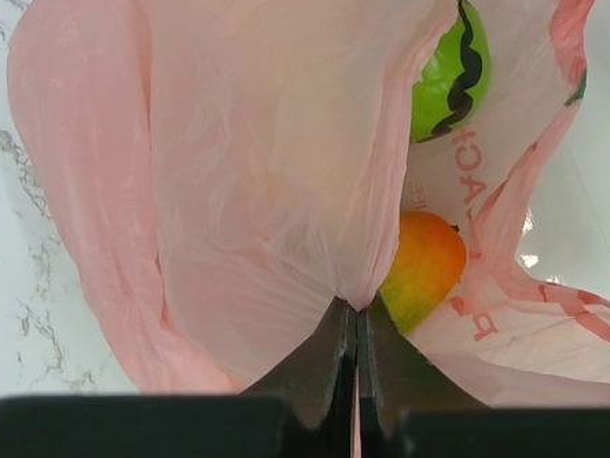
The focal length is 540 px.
The surface at (98, 372) lies at roughly 36.5 cm from the camera.
The surface at (452, 102) lies at roughly 26.3 cm from the camera.
The surface at (460, 284) lies at roughly 29.8 cm from the camera.
The surface at (232, 51) lies at roughly 24.9 cm from the camera.
The surface at (481, 224) lies at roughly 31.0 cm from the camera.
The surface at (296, 350) lies at roughly 10.1 cm from the camera.
